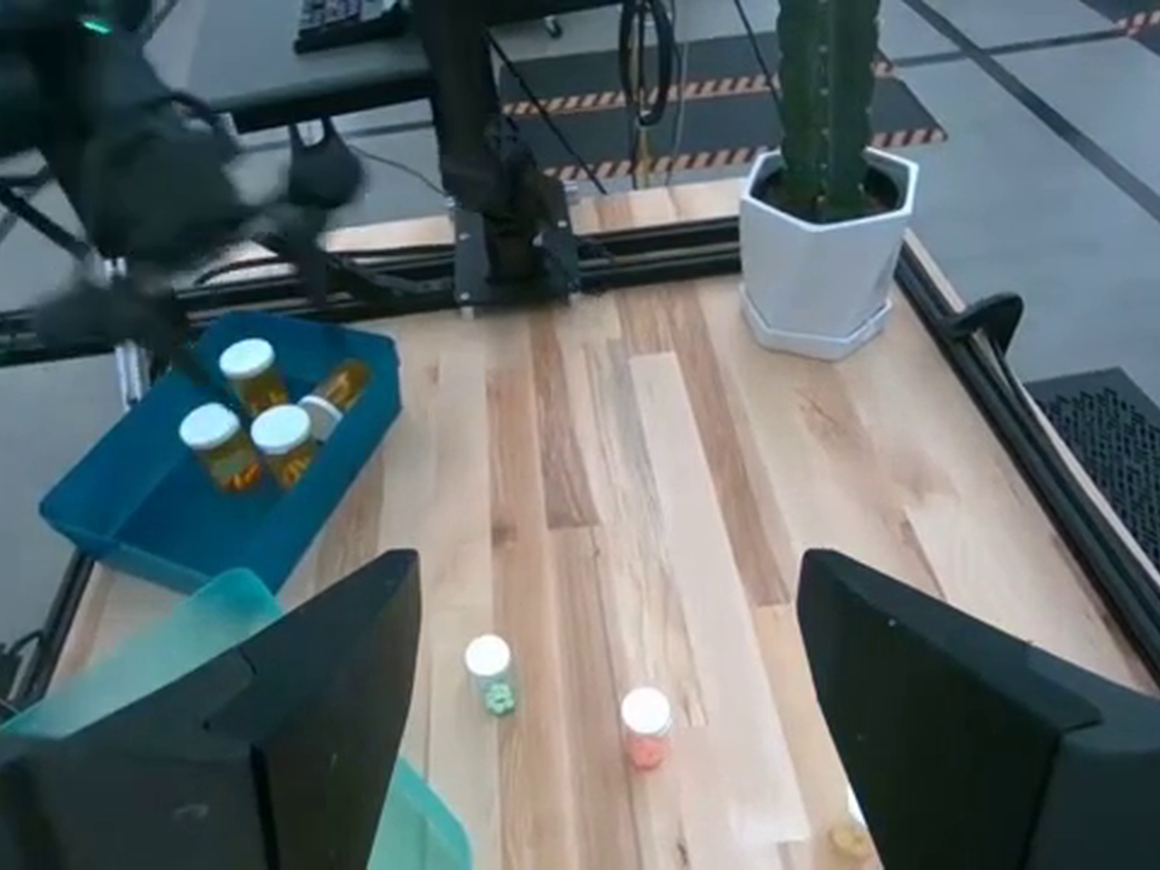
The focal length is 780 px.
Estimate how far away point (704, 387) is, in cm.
69.8
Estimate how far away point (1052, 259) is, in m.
2.200
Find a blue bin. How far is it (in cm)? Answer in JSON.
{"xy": [136, 506], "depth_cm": 66.3}
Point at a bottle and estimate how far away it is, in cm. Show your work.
Location: (211, 426)
Edges: (194, 408), (253, 485)
Size in the image = √((253 - 194)² + (485 - 408)²) = 97 px
True size ≈ 7.9 cm
Depth = focal length × true size / size in the image = 780 × 7.9 / 97 = 63.5 cm
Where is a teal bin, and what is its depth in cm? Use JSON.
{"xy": [233, 607], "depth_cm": 53.6}
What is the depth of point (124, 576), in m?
0.618
